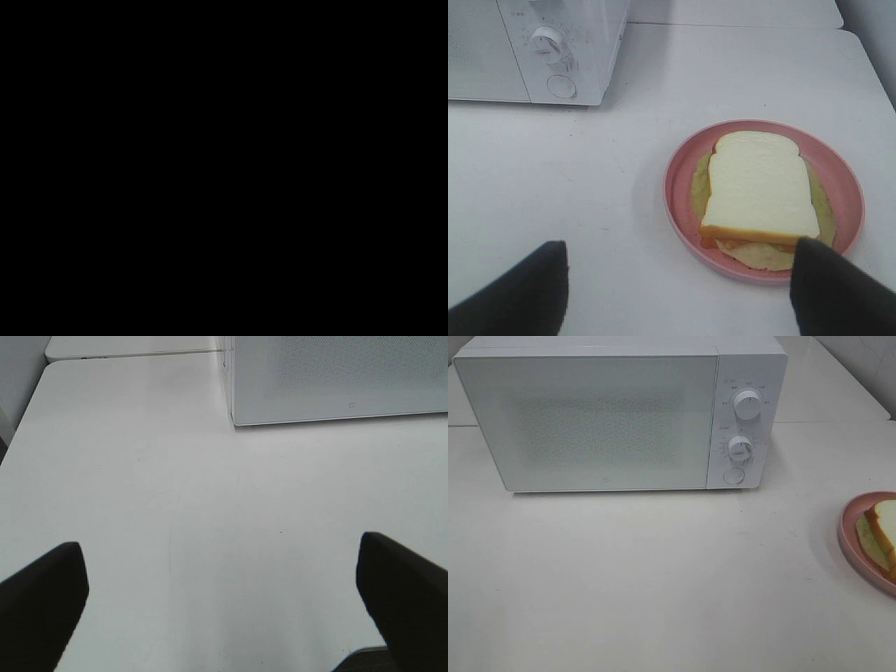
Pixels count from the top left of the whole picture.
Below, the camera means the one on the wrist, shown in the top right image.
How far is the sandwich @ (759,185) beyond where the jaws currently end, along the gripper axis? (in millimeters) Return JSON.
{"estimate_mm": 257}
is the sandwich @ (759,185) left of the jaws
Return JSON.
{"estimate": false}
